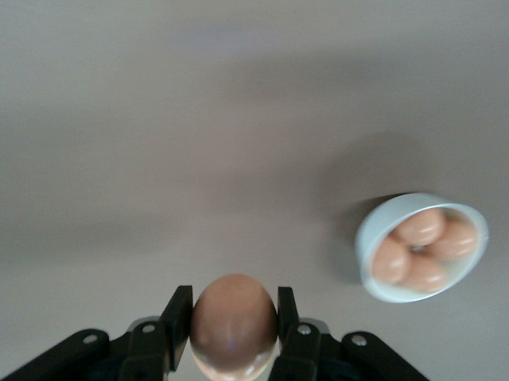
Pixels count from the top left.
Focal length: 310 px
Along the camera's viewing axis, the orange-brown egg seen at (421, 229) is 28 cm out.
Edge to edge, the orange-brown egg seen at (421, 229) spans 4 cm.
The round white bowl has a depth from the camera of 29 cm.
